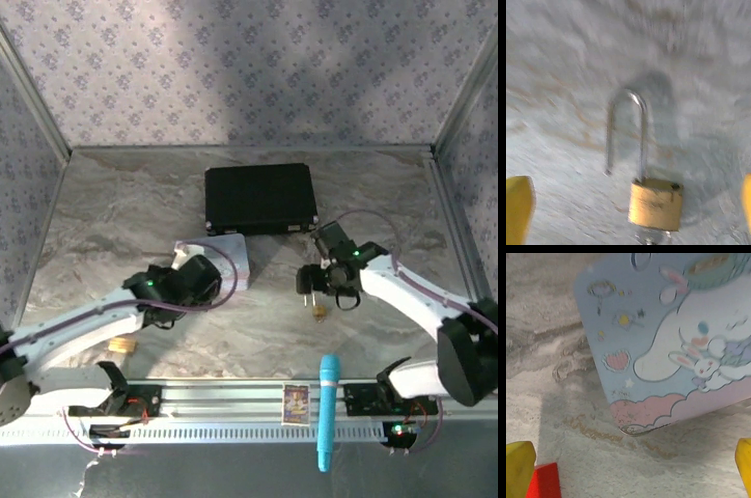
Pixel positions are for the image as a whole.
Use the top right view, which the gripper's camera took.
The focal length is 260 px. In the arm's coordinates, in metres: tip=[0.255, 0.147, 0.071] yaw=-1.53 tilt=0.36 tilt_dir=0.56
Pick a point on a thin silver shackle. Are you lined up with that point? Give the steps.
Thin silver shackle: at (643, 143)
Going straight down, the gripper lands at: (656, 137)
Gap right in the picture ≈ -0.008 m
Gap up in the picture ≈ -0.005 m
Picture right, in the arm's axes = (cos(yaw), sin(yaw)) = (cos(-1.53), sin(-1.53)) = (0.041, -0.999)
Picture up, in the arm's axes = (-sin(yaw), cos(yaw)) = (0.999, 0.041)
Move = gap right × picture right + gap up × picture up = -0.008 × (0.041, -0.999) + (-0.005) × (0.999, 0.041) = (-0.005, 0.008) m
Goal = tip + move = (0.255, 0.147) + (-0.005, 0.008) = (0.250, 0.155) m
Distance to move = √((-0.005)² + 0.008²) = 0.009 m
Lined up (within 0.02 m)? 0.009 < 0.02, so yes
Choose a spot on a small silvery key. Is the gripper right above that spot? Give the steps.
Small silvery key: at (652, 238)
Going straight down, the gripper lands at: (656, 137)
Gap right in the picture ≈ -0.004 m
Gap up in the picture ≈ -0.070 m
Picture right, in the arm's axes = (cos(yaw), sin(yaw)) = (cos(-1.53), sin(-1.53)) = (0.041, -0.999)
Picture up, in the arm's axes = (-sin(yaw), cos(yaw)) = (0.999, 0.041)
Move = gap right × picture right + gap up × picture up = -0.004 × (0.041, -0.999) + (-0.070) × (0.999, 0.041) = (-0.070, 0.001) m
Goal = tip + move = (0.255, 0.147) + (-0.070, 0.001) = (0.185, 0.148) m
Distance to move = √((-0.070)² + 0.001²) = 0.070 m
Lined up (within 0.02 m)? 0.070 ≥ 0.02, so no
